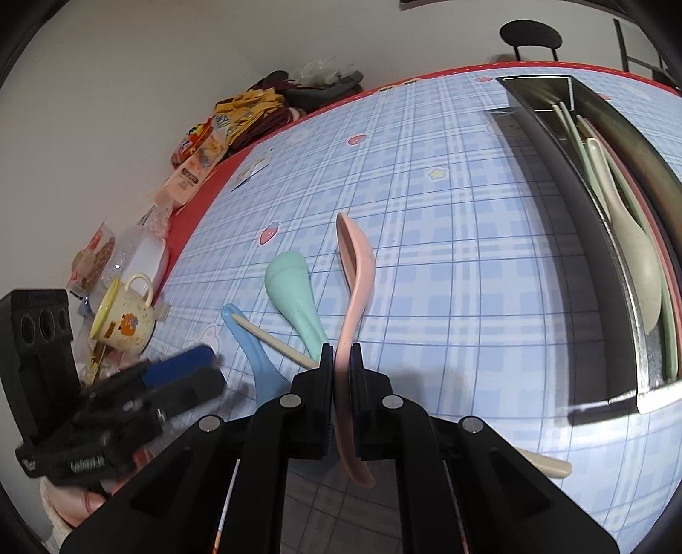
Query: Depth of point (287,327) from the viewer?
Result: 7.1 in
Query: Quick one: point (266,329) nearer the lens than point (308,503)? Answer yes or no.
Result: no
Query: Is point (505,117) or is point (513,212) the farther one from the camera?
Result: point (505,117)
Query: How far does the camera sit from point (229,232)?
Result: 12.7 in
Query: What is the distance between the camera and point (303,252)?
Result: 8.5 in
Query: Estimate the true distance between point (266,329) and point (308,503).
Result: 5.0 in
